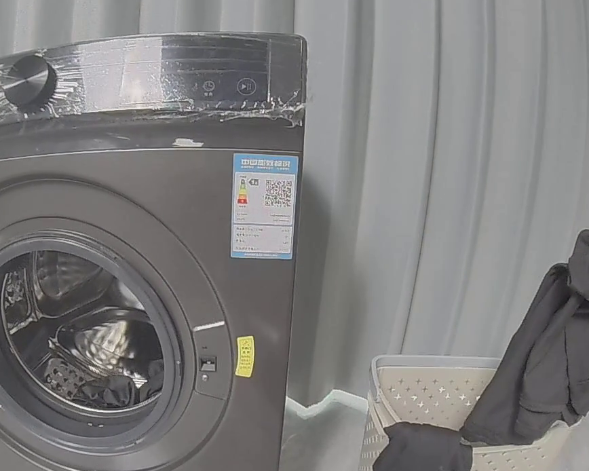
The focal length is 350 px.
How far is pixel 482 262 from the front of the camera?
1063 mm

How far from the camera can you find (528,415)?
0.43m

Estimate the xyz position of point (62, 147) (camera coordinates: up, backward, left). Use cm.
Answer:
(10.5, -33.8, 24.8)

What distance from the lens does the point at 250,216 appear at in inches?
14.80

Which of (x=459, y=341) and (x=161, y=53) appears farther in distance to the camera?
(x=459, y=341)

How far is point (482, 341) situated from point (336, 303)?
542 millimetres

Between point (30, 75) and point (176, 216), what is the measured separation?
0.752 feet

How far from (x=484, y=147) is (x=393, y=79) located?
12.37 inches

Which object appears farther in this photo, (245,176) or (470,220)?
(470,220)

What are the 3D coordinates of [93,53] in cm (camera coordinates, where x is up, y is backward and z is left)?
(20.6, -33.1, 20.9)

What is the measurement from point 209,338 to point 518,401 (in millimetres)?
467

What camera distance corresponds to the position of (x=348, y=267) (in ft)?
3.34

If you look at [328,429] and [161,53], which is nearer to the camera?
[161,53]

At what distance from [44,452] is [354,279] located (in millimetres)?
896

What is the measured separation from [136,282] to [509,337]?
1186mm

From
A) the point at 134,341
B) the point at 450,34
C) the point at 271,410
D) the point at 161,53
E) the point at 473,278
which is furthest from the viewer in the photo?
the point at 473,278

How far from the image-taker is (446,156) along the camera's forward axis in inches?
39.19

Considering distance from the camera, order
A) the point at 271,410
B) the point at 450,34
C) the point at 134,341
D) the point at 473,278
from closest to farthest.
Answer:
the point at 271,410
the point at 134,341
the point at 450,34
the point at 473,278

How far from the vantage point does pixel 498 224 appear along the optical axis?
1.04 meters

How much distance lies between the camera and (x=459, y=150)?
97.8cm

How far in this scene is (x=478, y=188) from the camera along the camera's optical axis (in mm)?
963

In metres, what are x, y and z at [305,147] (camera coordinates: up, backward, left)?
(0.232, -0.931, -0.031)

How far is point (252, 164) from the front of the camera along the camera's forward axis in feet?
1.21
